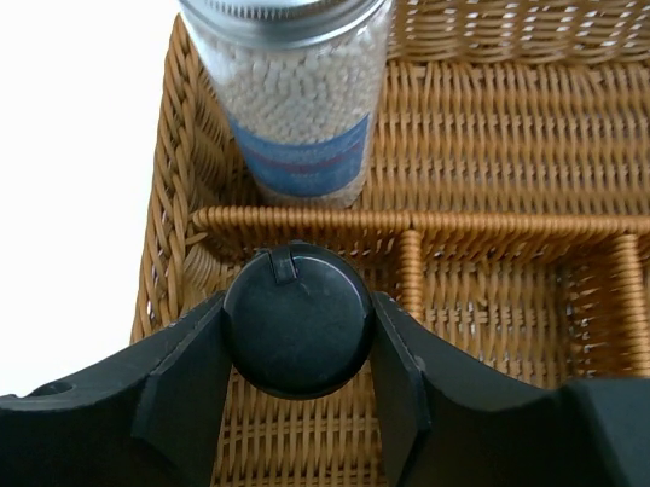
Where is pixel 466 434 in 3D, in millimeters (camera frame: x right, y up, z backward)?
(15, -20, -50)

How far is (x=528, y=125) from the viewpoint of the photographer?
25.2cm

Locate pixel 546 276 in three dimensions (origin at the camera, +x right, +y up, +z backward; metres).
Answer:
(0.108, -0.016, -0.231)

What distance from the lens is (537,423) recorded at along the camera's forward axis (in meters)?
0.041

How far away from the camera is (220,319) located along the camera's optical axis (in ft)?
0.418

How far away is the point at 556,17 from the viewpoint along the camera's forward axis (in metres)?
0.233

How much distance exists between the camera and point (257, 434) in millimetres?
214

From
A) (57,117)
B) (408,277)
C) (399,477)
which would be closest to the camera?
(399,477)

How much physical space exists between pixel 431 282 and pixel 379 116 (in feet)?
0.307

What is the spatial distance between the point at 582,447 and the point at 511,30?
0.253 m

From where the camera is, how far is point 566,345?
0.728 ft

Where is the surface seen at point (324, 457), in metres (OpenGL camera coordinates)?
(0.000, -0.098, -0.213)

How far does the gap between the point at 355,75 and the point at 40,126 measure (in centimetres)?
22.6

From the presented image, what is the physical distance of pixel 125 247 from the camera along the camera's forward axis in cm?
25.0

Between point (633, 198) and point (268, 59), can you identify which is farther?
point (633, 198)

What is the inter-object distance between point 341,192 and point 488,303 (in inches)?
3.56

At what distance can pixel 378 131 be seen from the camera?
0.835 feet

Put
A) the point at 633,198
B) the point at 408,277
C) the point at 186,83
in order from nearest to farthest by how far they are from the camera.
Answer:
the point at 408,277 < the point at 186,83 < the point at 633,198

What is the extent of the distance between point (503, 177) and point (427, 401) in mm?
200

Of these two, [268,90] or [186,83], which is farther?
[186,83]

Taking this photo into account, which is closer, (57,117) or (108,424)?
(108,424)

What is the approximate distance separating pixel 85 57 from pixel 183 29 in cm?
10.9

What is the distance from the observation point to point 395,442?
0.098m
